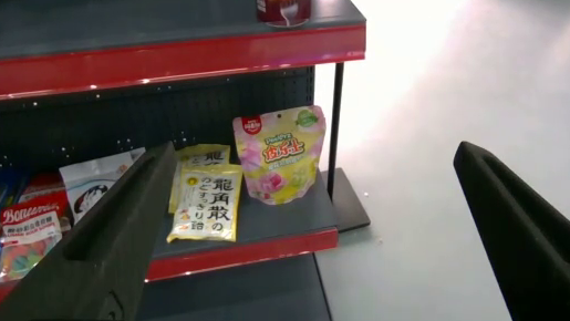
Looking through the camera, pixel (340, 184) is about 148 centimeters away.
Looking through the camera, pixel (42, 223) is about 69 centimeters away.
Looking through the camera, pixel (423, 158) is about 163 centimeters away.
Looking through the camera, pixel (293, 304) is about 103 centimeters away.
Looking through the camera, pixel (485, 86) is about 201 centimeters away.
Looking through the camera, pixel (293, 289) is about 107 centimeters away.
